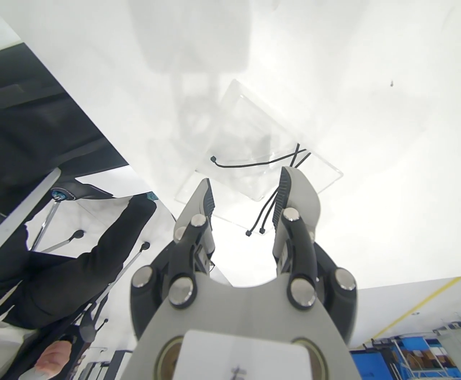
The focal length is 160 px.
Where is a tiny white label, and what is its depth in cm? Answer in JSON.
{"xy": [207, 355], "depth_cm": 4.5}
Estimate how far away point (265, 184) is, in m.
0.176
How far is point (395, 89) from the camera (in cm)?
12.2
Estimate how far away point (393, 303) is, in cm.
247.5
